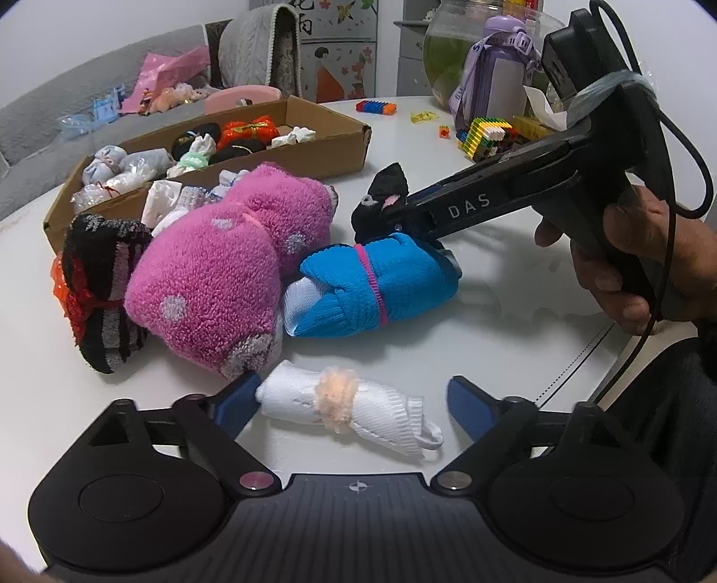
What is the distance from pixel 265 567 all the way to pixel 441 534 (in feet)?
0.095

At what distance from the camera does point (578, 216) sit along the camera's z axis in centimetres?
13.3

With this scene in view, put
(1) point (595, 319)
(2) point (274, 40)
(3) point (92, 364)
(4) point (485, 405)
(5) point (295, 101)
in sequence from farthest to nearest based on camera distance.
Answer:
1. (2) point (274, 40)
2. (5) point (295, 101)
3. (1) point (595, 319)
4. (3) point (92, 364)
5. (4) point (485, 405)

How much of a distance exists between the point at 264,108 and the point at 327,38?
3.696 ft

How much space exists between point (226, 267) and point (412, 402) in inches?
3.64

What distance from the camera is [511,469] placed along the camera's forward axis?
6.0 centimetres

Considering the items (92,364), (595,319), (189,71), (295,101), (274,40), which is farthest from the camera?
(189,71)

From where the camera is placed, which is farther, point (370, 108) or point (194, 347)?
point (370, 108)

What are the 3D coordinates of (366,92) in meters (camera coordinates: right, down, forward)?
(0.045, -1.051, 1.417)

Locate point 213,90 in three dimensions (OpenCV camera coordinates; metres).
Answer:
(-0.597, -0.890, 1.086)

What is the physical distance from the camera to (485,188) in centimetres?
14.2

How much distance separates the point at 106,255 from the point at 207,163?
8.50 inches

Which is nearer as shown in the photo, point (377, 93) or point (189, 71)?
point (189, 71)

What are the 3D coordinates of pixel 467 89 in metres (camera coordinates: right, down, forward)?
(0.153, -0.300, 0.377)

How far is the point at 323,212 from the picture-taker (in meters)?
0.178

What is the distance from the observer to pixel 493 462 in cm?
6.5

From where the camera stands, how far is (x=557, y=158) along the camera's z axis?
0.402 ft

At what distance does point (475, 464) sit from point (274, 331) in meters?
0.107

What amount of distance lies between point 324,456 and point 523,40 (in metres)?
0.488

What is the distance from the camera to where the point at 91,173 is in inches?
10.98

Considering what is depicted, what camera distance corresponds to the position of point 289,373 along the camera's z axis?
0.134 meters

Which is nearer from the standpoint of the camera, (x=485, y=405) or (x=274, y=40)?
(x=485, y=405)

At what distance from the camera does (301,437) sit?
141 millimetres
